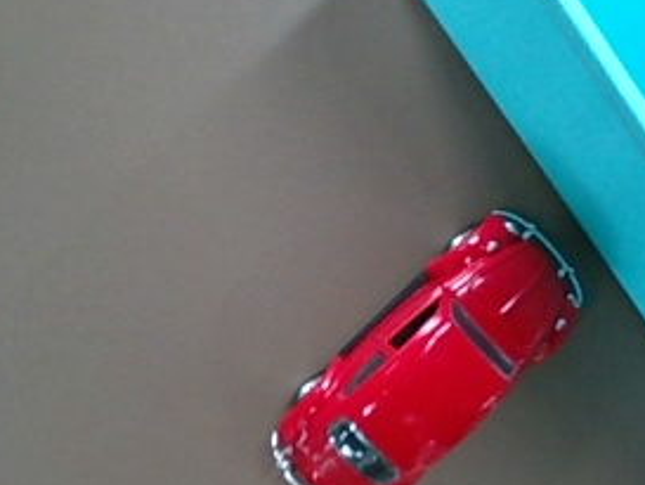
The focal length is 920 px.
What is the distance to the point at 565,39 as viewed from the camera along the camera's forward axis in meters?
0.218

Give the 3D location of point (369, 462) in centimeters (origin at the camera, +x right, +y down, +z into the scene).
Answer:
(1.4, 6.5, 26.4)

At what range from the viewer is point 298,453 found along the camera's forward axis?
0.903 ft

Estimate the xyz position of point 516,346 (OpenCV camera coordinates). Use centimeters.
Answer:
(5.7, 3.1, 27.0)

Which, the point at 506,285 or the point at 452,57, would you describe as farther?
the point at 452,57

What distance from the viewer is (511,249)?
0.906 ft

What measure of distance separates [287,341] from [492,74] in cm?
10.2

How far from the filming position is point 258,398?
0.936 feet

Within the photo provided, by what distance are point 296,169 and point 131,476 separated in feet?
0.357

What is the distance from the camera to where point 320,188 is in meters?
0.290

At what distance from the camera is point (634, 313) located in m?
0.304

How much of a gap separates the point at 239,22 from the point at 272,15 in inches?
0.41

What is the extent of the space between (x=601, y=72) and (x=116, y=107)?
14.3cm

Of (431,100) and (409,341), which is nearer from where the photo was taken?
(409,341)

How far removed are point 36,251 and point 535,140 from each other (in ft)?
0.511

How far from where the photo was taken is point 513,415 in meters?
0.297

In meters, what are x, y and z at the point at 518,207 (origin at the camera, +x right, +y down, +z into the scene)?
(0.063, -0.011, 0.298)

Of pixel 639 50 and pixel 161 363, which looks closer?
pixel 161 363

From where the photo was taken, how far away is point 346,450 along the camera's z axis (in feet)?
0.867

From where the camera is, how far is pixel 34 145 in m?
0.278
